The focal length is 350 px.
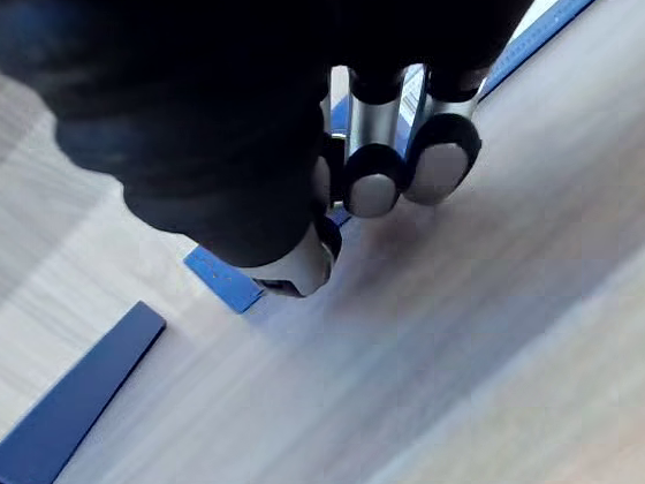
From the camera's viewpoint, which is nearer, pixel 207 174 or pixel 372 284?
pixel 207 174

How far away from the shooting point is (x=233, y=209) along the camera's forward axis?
65 mm

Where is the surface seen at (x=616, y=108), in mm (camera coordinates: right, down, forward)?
(93, -42, 112)

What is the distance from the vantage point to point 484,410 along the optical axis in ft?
0.21

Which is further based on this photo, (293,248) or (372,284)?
(372,284)

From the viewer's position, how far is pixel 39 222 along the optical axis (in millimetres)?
351

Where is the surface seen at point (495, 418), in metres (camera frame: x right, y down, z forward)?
(0.031, 0.031, 0.061)

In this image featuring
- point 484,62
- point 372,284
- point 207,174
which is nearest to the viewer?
point 207,174

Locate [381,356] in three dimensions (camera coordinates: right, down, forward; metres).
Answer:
(0.016, 0.032, 0.096)

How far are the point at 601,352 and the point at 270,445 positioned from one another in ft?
0.27

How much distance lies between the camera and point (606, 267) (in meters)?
0.07

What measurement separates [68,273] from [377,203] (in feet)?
1.28

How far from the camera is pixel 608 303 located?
6.3 centimetres

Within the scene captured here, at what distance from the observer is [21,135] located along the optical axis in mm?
328

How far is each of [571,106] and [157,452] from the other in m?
0.22

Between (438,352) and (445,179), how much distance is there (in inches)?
2.52

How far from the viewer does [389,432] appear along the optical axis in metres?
0.07

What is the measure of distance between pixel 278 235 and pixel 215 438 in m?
0.09

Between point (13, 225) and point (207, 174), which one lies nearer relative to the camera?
point (207, 174)

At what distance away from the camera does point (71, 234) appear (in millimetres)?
361

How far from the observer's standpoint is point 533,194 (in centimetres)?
12.0

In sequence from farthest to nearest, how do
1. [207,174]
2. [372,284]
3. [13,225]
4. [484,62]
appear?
[13,225] > [372,284] > [484,62] > [207,174]

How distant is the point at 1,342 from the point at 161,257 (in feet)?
0.68
